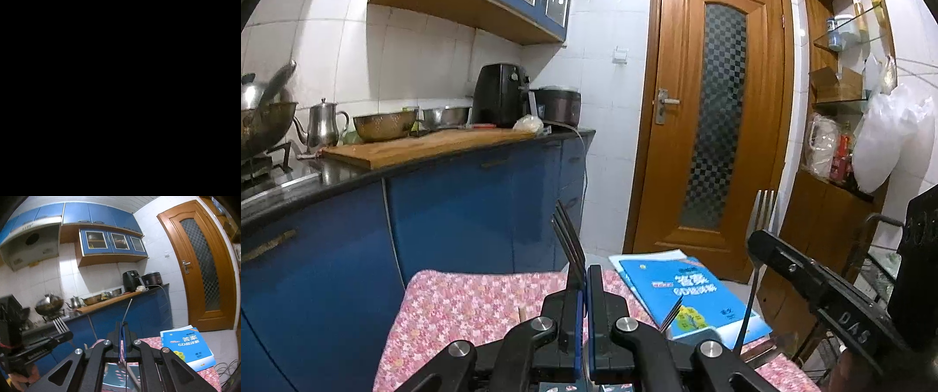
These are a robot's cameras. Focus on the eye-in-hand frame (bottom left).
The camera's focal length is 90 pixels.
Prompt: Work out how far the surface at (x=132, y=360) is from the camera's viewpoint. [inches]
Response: 2.7 in

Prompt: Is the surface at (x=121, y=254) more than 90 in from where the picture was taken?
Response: no

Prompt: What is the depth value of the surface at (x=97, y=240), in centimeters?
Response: 89.5 cm

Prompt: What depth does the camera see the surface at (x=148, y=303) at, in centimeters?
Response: 99.3 cm

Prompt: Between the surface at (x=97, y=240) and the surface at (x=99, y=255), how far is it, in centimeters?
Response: 21.5 cm

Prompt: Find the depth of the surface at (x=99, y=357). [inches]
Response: 2.4 in

